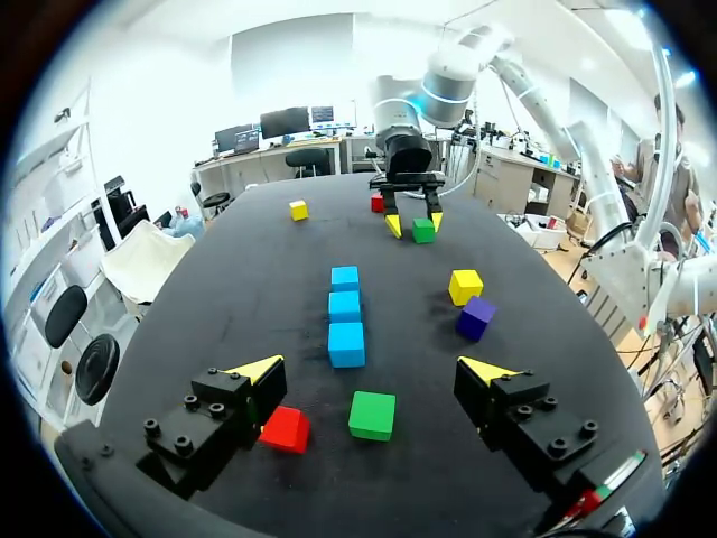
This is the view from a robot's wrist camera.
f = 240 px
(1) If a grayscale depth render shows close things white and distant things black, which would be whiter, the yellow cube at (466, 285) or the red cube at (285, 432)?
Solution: The red cube
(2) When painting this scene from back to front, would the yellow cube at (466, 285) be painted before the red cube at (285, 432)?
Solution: Yes
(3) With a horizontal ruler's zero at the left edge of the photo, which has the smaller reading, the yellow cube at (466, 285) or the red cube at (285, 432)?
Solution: The red cube
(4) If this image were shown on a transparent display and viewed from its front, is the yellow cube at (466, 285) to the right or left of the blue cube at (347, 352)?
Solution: Right
